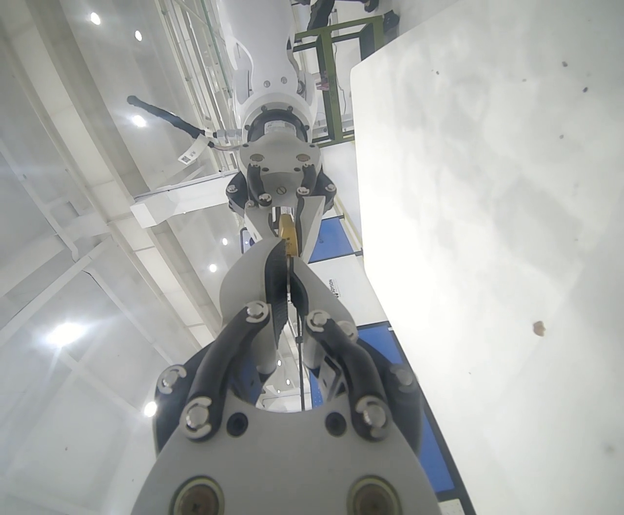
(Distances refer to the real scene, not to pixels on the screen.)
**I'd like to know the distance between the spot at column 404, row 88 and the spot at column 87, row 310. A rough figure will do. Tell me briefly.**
13 ft or so.

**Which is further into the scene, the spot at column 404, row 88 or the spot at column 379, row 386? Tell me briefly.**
I think the spot at column 404, row 88.

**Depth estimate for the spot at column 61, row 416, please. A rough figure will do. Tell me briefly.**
Somewhere near 8 ft.

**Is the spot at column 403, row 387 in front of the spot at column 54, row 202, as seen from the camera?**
Yes.

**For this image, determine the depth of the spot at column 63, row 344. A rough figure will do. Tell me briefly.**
I'd estimate 8 ft.

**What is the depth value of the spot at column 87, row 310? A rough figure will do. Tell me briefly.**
Looks like 9 ft.

